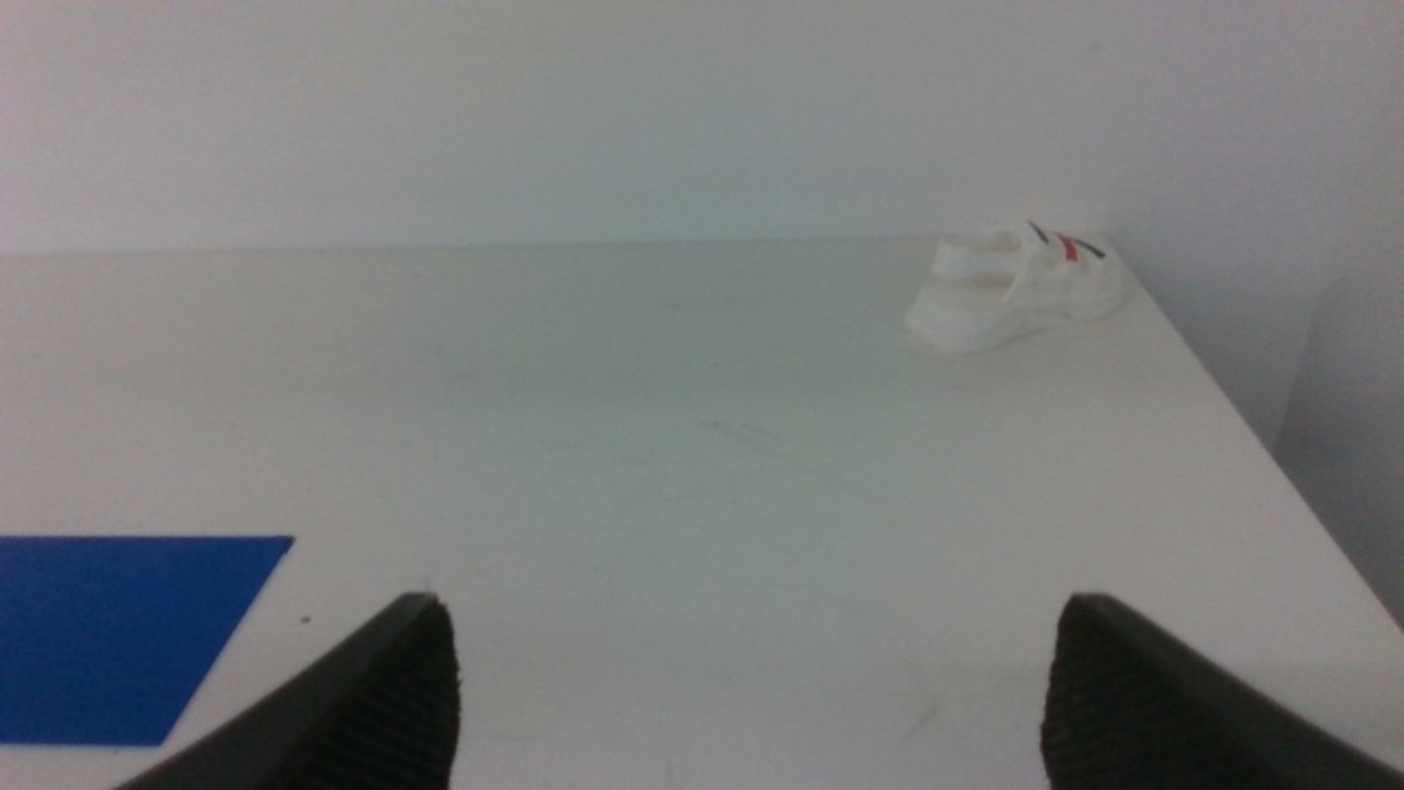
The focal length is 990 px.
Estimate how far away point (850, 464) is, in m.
0.418
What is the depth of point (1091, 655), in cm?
10.5
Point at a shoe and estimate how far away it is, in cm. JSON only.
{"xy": [1025, 277], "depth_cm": 48.5}
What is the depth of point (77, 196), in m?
0.636
